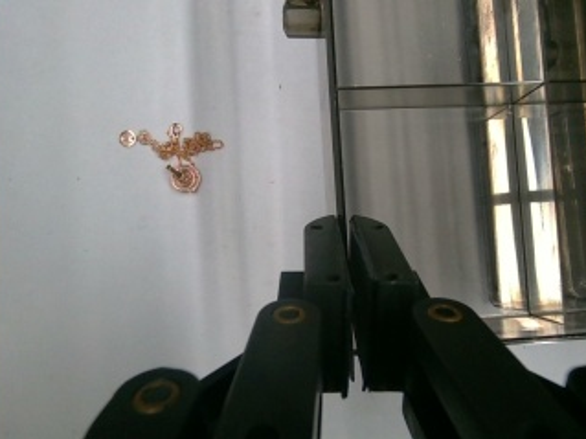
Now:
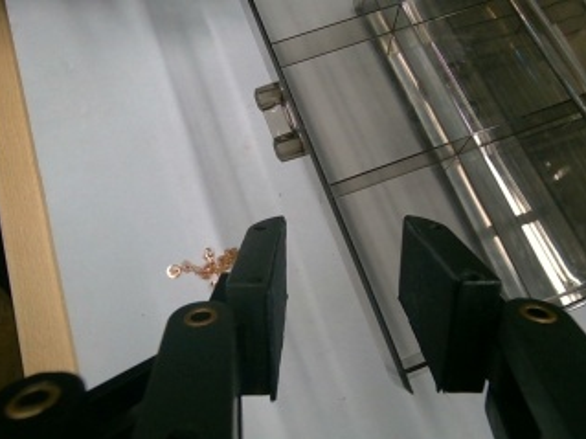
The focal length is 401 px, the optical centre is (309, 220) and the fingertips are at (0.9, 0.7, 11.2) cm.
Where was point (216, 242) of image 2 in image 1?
[187, 119]
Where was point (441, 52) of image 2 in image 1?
out of view
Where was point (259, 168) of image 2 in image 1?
[265, 45]
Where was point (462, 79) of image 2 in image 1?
[553, 8]
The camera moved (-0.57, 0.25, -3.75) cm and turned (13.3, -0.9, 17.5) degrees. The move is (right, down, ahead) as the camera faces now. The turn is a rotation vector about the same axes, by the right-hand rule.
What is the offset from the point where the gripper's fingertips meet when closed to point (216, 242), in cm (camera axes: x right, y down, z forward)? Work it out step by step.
Match in image 1: (187, 119)
Lens distortion: small
Corrected for the turn = (187, 119) rotated by (-13.3, 0.9, -17.5) degrees = (186, 252)
Disparity in x = 186 - 216 = -30 px
Pixels from centre = 186 - 309 = -123 px
Depth = (focal length * move right - pixels from centre * move ahead) / disparity = (401 * (-0.57) - (-123) * (-3.75)) / (-30) = (-228.57 - 461.25) / (-30) = -689.82 / (-30) = 23.0 cm
Right of the camera = (x - centre x) * depth / focal length = (216 - 309) * 23.0 / 401 = -5.3 cm
Down from the camera = (y - centre y) * depth / focal length = (242 - 220) * 23.0 / 401 = 1.3 cm
Offset = (right, down, depth) - fingertips = (-5.3, 1.3, 23.0) - (0.9, 0.7, 11.2) = (-6.2, 0.6, 11.8) cm
If I closed now, would that point be between the fingertips? no
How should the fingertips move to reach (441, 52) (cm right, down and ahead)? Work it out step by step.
Match in image 1: out of view, so can't triangulate
Depth ≈ 21.4 cm
Right of the camera = (x - centre x) * depth / focal length = (441 - 309) * 21.4 / 401 = 7.0 cm
Down from the camera = (y - centre y) * depth / focal length = (52 - 220) * 21.4 / 401 = -9.0 cm
Offset = (right, down, depth) - fingertips = (7.0, -9.0, 21.4) - (0.9, 0.7, 11.2) = (6.1, -9.7, 10.2) cm
If I closed now, would that point be between the fingertips? no
